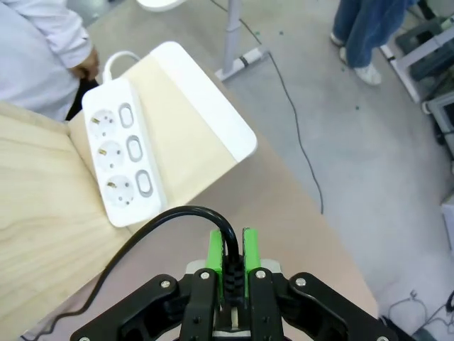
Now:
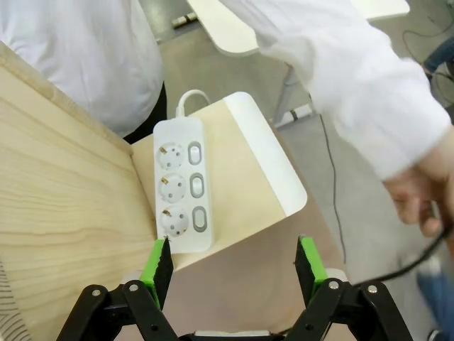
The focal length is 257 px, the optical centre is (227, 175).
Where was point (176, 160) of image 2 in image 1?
[111, 128]
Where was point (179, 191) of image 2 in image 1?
[119, 159]
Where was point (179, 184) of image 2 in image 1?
[118, 152]
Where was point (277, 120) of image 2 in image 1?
[226, 69]
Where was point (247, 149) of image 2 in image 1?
[183, 100]
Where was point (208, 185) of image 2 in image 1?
[146, 145]
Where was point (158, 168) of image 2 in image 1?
[93, 140]
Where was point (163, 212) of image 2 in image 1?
[107, 184]
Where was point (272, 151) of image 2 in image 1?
[210, 96]
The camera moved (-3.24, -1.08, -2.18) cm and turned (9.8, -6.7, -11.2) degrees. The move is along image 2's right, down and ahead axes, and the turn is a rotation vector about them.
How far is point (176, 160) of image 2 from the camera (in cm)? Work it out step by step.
Match in image 1: (111, 128)
Lens distortion: too large to triangulate
Estimated depth ~ 32.8 cm
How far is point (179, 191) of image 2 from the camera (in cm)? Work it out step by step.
Match in image 1: (119, 159)
Lens distortion: too large to triangulate
Estimated depth ~ 32.0 cm
